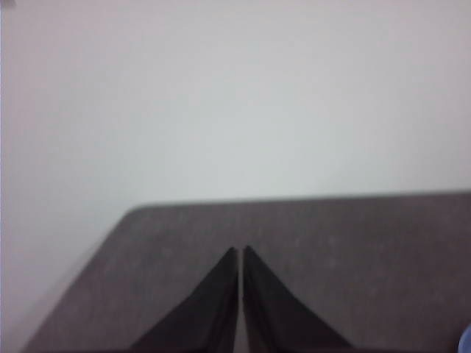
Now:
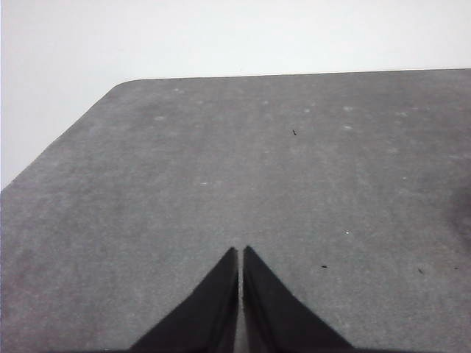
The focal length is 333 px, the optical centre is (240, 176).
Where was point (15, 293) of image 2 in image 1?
out of view
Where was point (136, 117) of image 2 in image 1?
[143, 255]
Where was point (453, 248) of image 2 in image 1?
out of view
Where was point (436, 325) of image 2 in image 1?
out of view
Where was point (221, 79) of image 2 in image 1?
[218, 207]
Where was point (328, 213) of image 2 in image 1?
out of view
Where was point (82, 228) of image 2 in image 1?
out of view
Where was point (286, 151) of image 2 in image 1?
hidden
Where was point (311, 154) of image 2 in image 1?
hidden
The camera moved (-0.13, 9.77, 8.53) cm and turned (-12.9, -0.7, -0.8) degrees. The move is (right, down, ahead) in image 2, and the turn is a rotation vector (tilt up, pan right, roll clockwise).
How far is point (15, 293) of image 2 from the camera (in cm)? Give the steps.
Match in image 1: out of view, so can't triangulate
Depth ~ 25.7 cm
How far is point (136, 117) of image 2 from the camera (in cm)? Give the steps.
Match in image 1: (143, 255)
Lens distortion: small
Without the rotation = (143, 255) rotated by (12.9, 0.7, 0.8) degrees = (149, 177)
Parallax in y = 177 - 117 = 60 px
Pixels from centre = 177 - 176 = 1 px
Depth = (focal length * move down - pixels from centre * move ahead) / parallax = (333 * 9.77 - 1 * 8.53) / 60 = (3253.41 - 8.53) / 60 = 3244.88 / 60 = 54.1 cm
